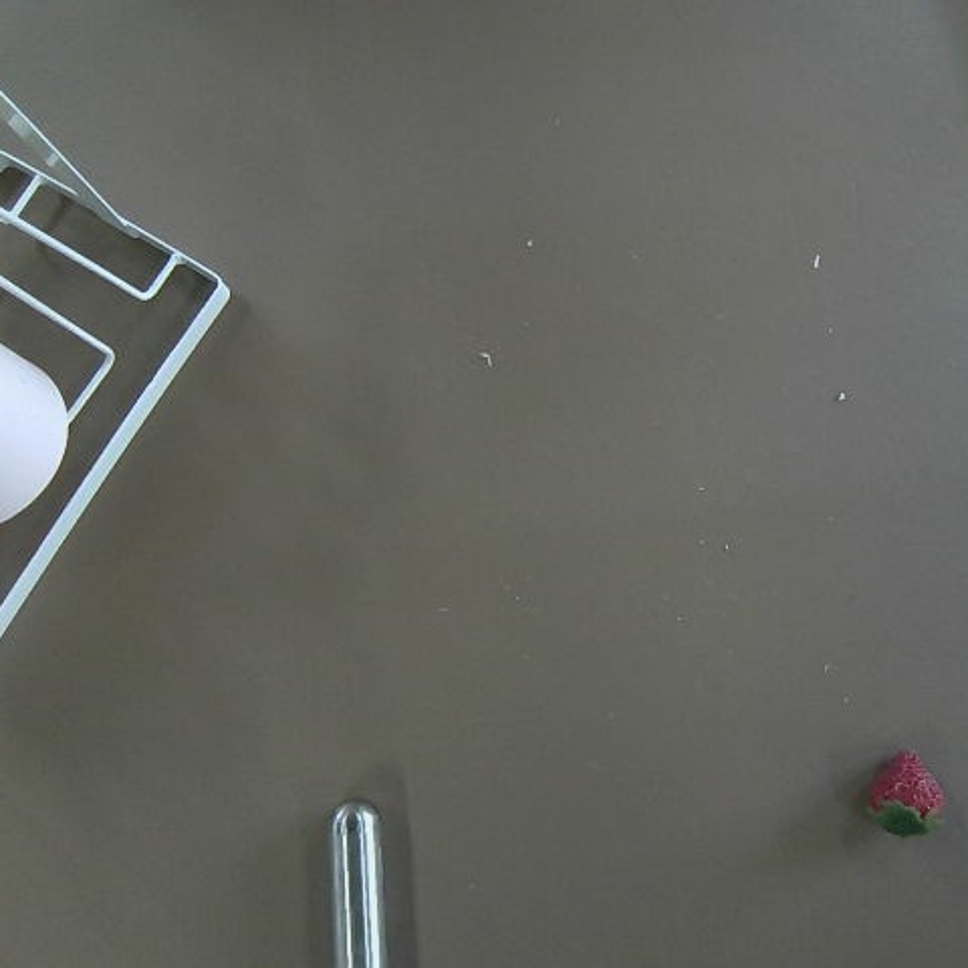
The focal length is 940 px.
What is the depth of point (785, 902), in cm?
42.9
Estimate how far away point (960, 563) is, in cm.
46.0
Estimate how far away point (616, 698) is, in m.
0.438
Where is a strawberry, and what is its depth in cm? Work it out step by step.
Position in the image: (908, 797)
Edge pixels: (881, 824), (931, 774)
Apparent size = sqrt((931 - 881)**2 + (824 - 774)**2) = 71 px
Actual size ~ 3.2 cm
Distance from the camera = focal length * actual size / apparent size = 940 * 3.2 / 71 = 42.4 cm
